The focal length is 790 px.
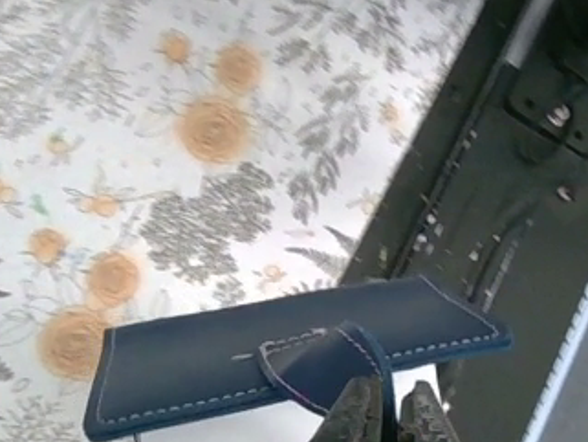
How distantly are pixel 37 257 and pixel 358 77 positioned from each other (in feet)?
0.725

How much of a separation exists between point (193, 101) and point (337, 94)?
90mm

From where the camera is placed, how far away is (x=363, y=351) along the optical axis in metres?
0.180

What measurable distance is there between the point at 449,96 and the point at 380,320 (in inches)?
13.53

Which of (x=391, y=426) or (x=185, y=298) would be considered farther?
(x=185, y=298)

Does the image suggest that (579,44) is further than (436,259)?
Yes

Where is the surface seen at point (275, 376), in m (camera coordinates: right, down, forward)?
(-0.004, 0.036, 0.179)

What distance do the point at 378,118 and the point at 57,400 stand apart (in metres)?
0.255

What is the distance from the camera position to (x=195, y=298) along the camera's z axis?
46.8 centimetres

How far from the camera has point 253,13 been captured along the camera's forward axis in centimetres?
51.0

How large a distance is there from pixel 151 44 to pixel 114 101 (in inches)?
1.64

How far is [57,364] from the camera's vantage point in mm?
450

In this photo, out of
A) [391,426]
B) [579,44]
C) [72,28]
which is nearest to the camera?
[391,426]

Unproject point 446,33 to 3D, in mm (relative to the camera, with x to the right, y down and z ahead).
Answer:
(103, -124, 530)

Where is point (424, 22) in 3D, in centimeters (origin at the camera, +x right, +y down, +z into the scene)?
(8.8, -13.1, 52.9)

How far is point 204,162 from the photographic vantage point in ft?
1.594

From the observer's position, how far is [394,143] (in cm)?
50.9

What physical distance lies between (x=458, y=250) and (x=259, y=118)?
150 millimetres

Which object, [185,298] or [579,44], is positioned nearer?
[185,298]

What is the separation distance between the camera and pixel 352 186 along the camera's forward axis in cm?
49.9

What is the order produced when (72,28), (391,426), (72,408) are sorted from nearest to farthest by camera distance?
(391,426) < (72,408) < (72,28)

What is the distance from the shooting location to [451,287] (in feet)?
1.623

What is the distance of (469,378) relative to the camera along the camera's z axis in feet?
1.580
